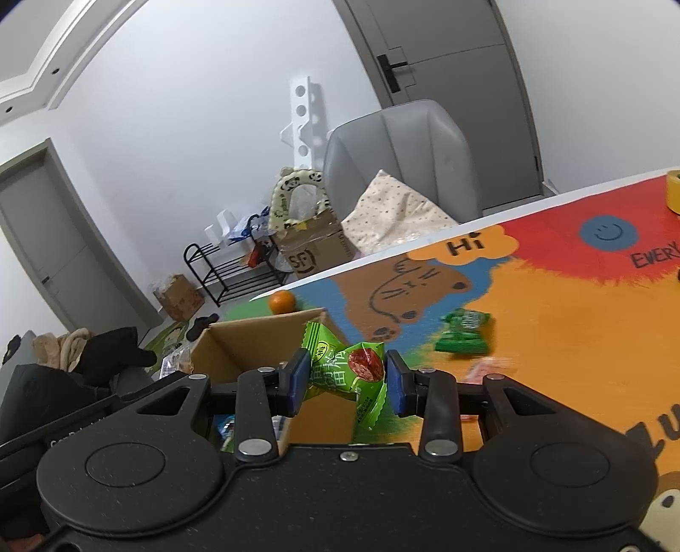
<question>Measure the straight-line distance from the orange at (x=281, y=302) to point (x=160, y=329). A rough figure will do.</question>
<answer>251 centimeters.</answer>
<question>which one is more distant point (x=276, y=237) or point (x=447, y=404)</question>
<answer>Point (x=276, y=237).</answer>
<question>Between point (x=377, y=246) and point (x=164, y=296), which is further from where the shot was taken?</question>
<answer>Point (x=164, y=296).</answer>
